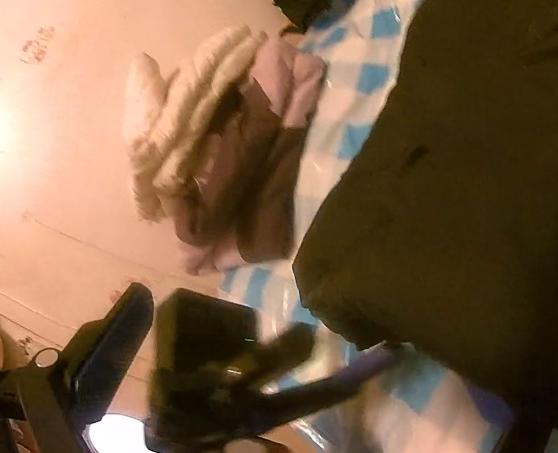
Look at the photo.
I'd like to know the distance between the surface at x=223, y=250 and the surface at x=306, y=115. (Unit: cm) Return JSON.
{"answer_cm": 25.5}

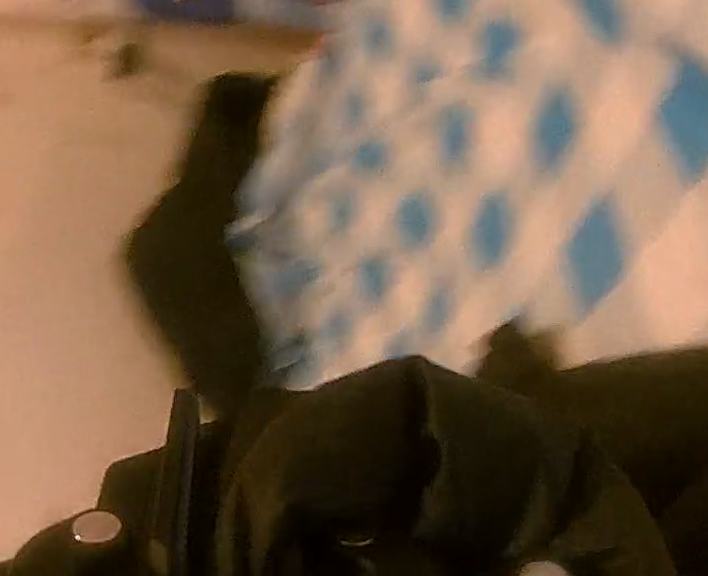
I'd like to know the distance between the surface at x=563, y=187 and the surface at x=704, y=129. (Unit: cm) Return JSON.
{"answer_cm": 13.6}

